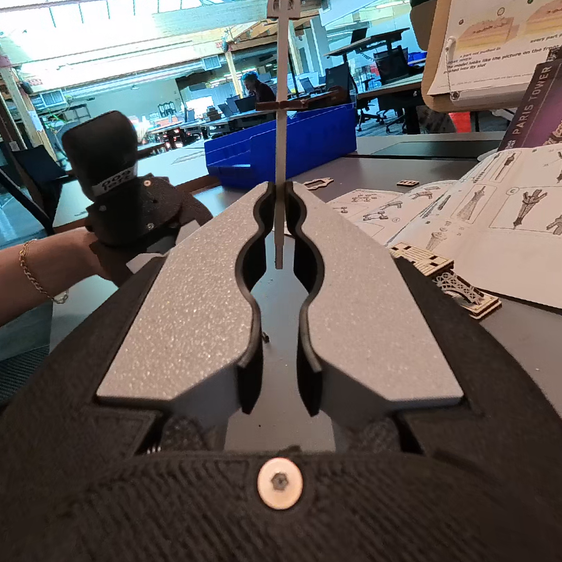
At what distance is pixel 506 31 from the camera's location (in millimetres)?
402

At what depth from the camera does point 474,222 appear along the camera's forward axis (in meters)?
0.311

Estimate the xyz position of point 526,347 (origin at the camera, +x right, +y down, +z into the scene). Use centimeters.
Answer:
(13.6, 3.2, 22.2)

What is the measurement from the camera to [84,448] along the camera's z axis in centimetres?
6.2

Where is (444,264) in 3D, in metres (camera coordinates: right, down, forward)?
(0.105, -0.016, 0.246)

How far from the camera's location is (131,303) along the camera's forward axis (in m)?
0.083

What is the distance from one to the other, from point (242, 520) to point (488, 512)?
0.100 feet

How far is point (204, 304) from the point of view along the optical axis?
83mm

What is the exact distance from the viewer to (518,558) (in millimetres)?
50

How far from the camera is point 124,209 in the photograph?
0.298m

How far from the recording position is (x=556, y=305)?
0.237m

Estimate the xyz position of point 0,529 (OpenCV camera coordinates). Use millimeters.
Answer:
(-36, 30, 55)

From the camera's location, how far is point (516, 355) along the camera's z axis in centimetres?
21.9
